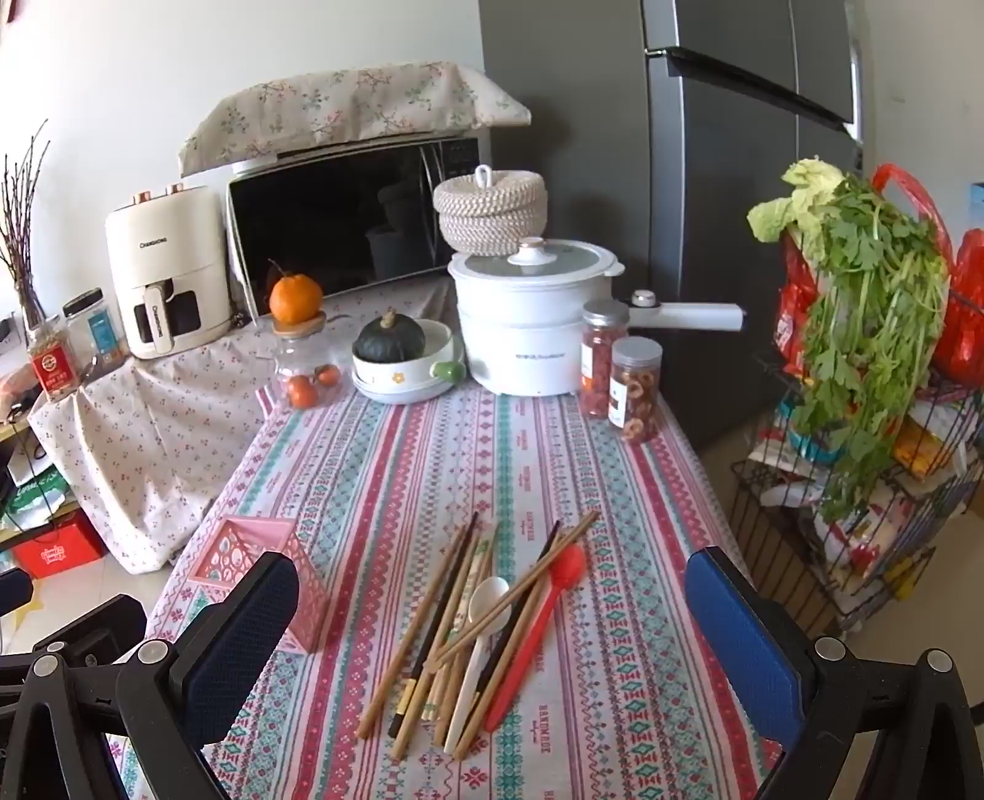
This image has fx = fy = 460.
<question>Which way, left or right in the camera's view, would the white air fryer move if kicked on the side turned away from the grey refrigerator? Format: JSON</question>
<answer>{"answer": "right"}</answer>
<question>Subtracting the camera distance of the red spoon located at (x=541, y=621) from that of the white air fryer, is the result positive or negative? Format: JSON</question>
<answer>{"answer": "positive"}</answer>
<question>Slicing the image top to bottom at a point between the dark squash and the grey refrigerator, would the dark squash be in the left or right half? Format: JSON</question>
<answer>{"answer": "left"}</answer>
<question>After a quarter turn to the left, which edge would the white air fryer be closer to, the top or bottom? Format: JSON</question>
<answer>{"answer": "bottom"}</answer>
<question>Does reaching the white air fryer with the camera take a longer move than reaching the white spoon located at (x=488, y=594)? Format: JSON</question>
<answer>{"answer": "yes"}</answer>
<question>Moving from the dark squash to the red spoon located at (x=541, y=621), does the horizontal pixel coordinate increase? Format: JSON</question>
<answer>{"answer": "yes"}</answer>
